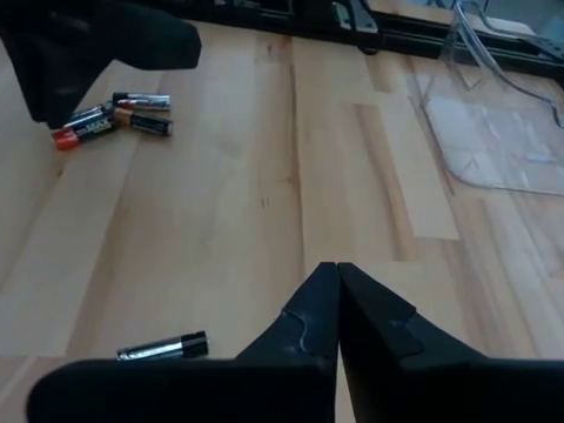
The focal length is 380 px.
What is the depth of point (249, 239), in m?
0.280
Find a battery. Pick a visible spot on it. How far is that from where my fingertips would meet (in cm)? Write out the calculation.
Where the fingertips would meet: at (334, 279), depth ~ 10.9 cm
Battery: at (131, 100), depth ~ 33.7 cm
Ahead = object depth - fingertip depth = 33.7 - 10.9 = 22.8 cm
Right of the fingertips ~ -15.7 cm
Down from the fingertips ~ -11.9 cm
Straight-line distance = sqrt(ahead**2 + right**2 + down**2) = sqrt(22.8**2 + (-15.7)**2 + (-11.9)**2) = 30.1 cm
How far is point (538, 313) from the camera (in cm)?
28.4
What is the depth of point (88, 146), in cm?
31.0
